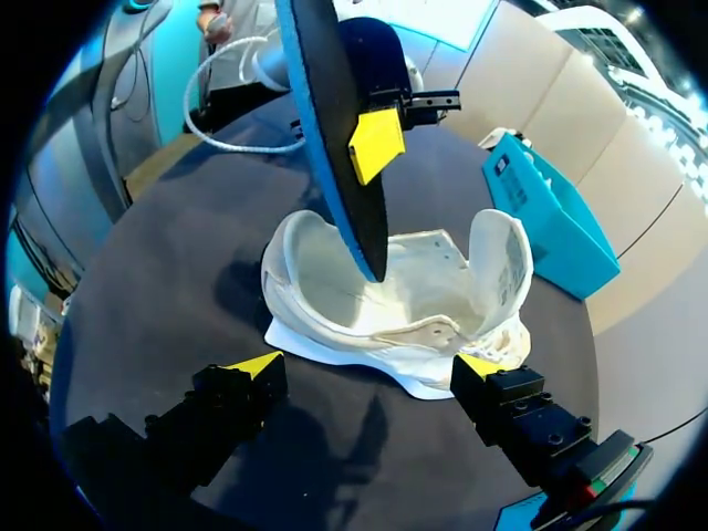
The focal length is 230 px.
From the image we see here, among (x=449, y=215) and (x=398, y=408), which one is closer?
(x=398, y=408)

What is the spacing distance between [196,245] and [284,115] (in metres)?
0.422

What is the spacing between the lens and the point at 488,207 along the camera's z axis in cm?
45.1

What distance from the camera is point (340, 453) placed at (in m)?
0.160

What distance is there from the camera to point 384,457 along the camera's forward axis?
0.166m

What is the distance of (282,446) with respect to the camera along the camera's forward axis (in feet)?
0.492

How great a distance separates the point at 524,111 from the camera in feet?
3.936

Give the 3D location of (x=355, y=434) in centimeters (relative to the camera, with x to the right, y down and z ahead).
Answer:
(-1.3, 14.6, 17.4)

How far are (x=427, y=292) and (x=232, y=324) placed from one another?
0.187 metres

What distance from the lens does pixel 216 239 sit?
0.236 meters

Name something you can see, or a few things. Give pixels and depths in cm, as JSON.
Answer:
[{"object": "insole", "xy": [333, 133], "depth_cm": 6.4}]

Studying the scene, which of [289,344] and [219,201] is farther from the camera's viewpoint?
[219,201]

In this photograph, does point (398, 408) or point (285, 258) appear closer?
point (285, 258)

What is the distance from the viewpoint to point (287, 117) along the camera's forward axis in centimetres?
44.7

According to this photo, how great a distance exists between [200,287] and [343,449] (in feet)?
0.707

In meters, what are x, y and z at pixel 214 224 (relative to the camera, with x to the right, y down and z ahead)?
(-0.199, -0.062, 0.245)

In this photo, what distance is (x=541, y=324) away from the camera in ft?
1.023

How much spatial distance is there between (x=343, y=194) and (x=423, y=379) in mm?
166
